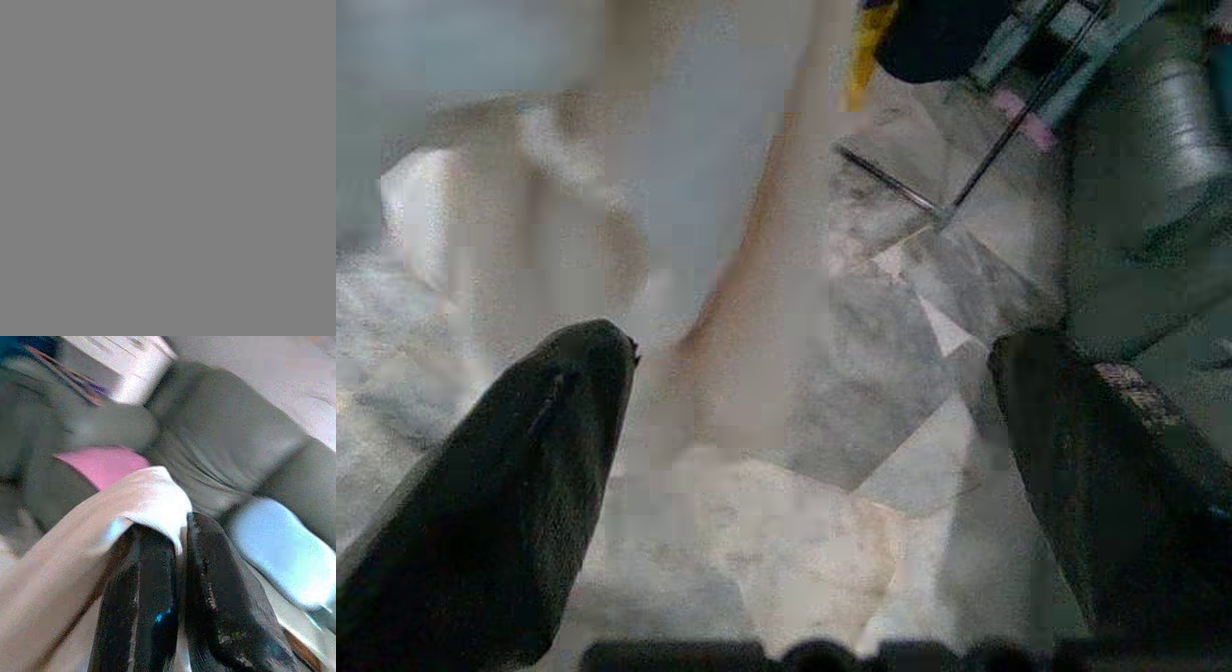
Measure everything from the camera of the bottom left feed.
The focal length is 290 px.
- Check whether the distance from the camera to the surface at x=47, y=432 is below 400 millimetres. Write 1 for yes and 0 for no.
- 0
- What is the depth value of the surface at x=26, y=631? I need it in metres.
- 0.076 metres
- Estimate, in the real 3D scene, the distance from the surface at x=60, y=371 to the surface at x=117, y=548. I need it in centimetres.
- 104.0 centimetres
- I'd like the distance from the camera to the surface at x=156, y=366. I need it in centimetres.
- 113.7 centimetres
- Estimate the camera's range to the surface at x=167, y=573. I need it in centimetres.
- 6.4 centimetres
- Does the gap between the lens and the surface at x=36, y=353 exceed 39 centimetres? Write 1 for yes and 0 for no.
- 1
